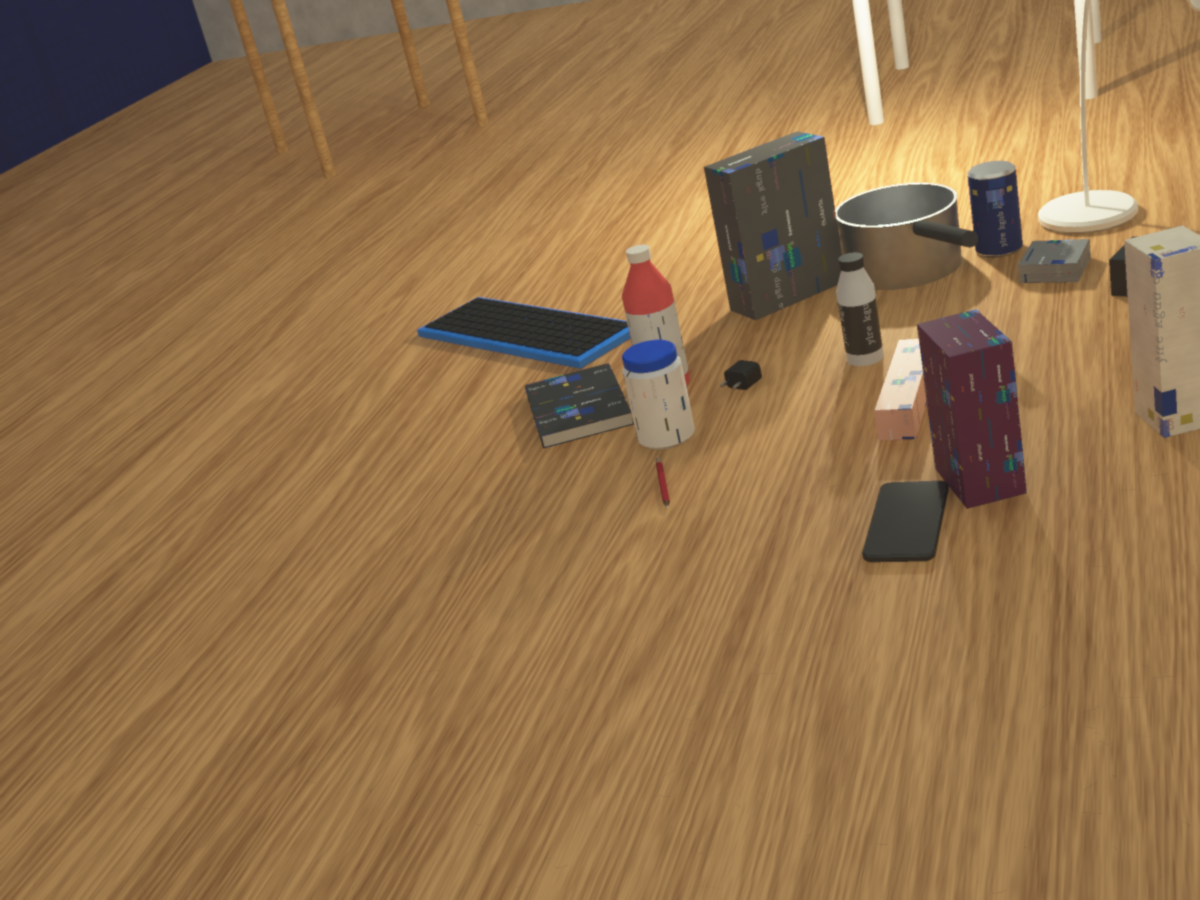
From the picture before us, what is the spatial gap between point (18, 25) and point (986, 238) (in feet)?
10.398

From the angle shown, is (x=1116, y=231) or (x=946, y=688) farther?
(x=1116, y=231)

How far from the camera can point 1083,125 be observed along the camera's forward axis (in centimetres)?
211.8

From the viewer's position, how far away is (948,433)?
5.057 ft

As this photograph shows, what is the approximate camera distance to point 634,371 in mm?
1769

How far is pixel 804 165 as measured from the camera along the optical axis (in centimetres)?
206.6

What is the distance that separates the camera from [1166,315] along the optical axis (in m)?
1.528

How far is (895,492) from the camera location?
5.216 ft

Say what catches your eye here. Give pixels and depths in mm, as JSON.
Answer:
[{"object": "jar", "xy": [657, 394], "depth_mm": 1772}, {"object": "phone", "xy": [906, 522], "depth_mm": 1532}]

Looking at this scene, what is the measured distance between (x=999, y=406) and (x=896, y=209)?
2.540ft

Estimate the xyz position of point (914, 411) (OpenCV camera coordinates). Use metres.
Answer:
(0.353, -0.043, 1.696)

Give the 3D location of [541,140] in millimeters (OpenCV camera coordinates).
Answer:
(-125, -662, 3237)

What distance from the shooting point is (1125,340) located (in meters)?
1.810

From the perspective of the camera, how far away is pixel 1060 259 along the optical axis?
199.9 cm

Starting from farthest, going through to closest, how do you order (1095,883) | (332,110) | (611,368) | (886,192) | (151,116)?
(151,116) > (332,110) > (886,192) > (611,368) > (1095,883)

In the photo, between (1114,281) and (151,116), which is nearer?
(1114,281)

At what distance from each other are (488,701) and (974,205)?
109.1 cm

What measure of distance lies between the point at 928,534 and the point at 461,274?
125.0 cm
